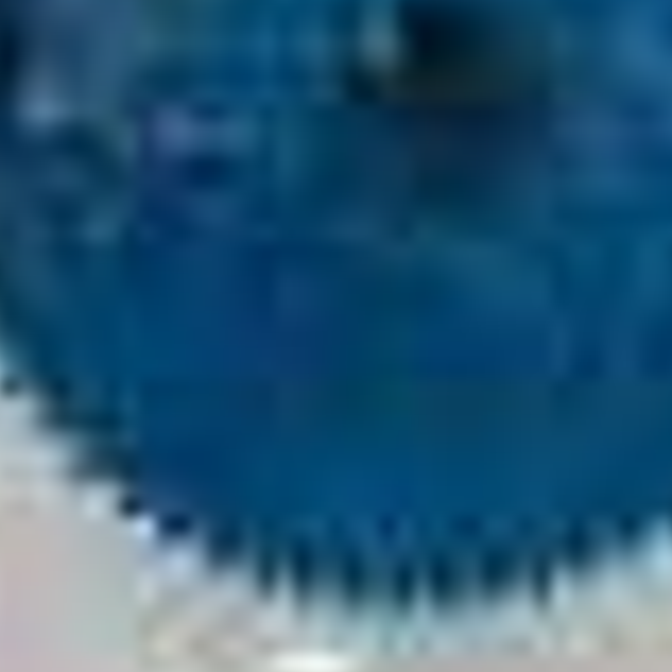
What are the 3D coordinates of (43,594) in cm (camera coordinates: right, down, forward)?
(-7.8, 6.9, 33.8)

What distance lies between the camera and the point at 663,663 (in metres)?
0.34

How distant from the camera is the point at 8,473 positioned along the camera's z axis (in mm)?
328

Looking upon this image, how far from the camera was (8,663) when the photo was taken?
1.131 feet

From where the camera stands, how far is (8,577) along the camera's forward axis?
0.34 m

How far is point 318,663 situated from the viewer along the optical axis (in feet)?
1.12

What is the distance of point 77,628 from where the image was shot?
34.1 centimetres

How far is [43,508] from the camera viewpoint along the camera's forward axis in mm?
331

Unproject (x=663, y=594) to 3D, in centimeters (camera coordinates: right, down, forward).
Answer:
(8.7, 6.9, 33.8)

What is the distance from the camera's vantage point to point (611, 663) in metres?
0.34

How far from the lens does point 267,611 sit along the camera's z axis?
338 mm
